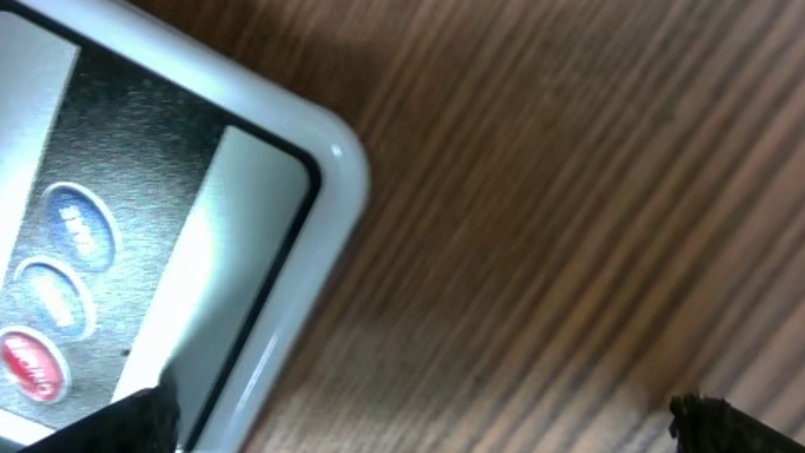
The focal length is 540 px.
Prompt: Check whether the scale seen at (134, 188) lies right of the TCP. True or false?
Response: False.

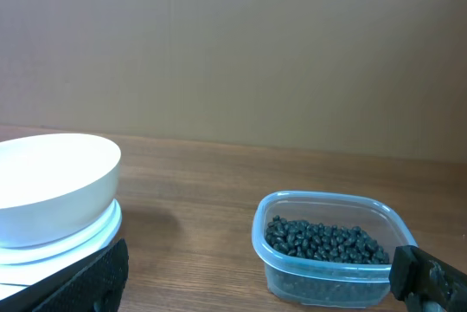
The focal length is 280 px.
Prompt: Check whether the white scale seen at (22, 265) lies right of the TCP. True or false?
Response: False.

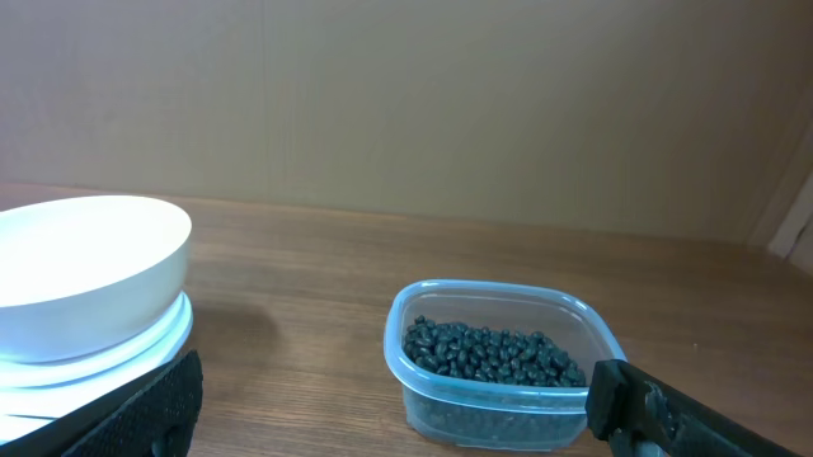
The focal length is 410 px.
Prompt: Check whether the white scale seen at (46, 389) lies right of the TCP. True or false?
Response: False.

